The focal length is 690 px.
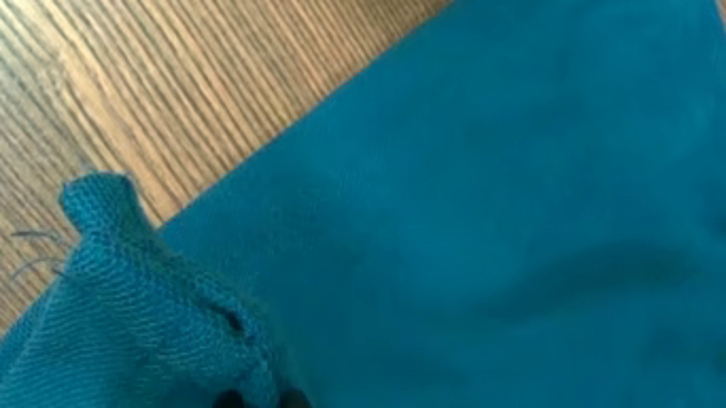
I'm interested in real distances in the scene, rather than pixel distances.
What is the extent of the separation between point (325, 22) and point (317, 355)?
8.9cm

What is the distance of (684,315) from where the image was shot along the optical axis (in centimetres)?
23.5

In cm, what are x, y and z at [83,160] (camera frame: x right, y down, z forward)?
(-6.6, -1.0, 15.6)

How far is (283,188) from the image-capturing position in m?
0.179

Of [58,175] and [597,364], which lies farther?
[597,364]

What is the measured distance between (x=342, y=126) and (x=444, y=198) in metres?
0.036

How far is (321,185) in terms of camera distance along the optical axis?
18.3 cm

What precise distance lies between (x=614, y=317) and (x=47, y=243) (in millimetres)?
167

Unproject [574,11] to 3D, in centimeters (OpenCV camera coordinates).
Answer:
(6.3, -5.8, 21.6)

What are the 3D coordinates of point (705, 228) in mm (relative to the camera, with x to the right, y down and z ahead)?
(107, 7, 235)

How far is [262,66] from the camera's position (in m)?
0.177

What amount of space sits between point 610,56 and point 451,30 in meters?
0.054

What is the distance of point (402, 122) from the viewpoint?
194 mm

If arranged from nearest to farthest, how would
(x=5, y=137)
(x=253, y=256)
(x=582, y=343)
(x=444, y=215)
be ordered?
(x=5, y=137), (x=253, y=256), (x=444, y=215), (x=582, y=343)

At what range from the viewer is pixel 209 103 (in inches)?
6.70

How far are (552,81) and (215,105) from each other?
10.3cm

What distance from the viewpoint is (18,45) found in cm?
14.9

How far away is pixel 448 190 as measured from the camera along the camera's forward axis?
0.200m

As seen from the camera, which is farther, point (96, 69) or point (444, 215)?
point (444, 215)

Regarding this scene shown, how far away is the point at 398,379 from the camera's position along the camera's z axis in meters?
0.194

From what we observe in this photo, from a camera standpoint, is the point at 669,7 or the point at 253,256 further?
the point at 669,7

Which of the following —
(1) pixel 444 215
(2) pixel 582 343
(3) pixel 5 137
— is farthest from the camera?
(2) pixel 582 343
